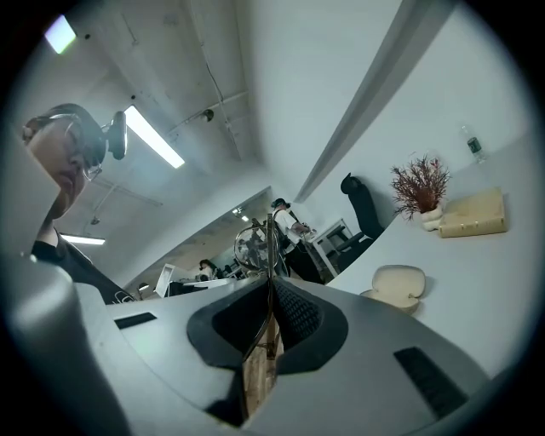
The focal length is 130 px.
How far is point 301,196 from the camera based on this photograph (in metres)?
2.493

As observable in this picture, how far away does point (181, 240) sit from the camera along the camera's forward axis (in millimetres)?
2673

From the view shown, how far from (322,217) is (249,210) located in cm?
255.7

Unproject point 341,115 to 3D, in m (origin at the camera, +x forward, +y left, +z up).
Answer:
(0.706, -0.485, 0.707)

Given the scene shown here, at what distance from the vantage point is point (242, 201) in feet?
9.376

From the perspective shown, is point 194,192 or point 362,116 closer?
point 362,116

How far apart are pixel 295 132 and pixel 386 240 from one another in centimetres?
136.9

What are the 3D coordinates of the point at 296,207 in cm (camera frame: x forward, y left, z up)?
(286.9, -54.1, 19.7)

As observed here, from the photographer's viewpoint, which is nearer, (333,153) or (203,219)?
(333,153)

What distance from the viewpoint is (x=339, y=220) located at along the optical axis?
169.0 cm

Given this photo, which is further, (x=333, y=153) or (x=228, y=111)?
(x=228, y=111)

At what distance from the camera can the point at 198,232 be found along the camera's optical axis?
281.1 centimetres

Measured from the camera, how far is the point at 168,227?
8.928 ft

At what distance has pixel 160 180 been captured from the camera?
222.4 centimetres

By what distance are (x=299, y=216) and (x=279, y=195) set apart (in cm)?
67.6

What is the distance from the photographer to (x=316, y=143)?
3.714 ft

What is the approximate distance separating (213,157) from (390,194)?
3.089 m
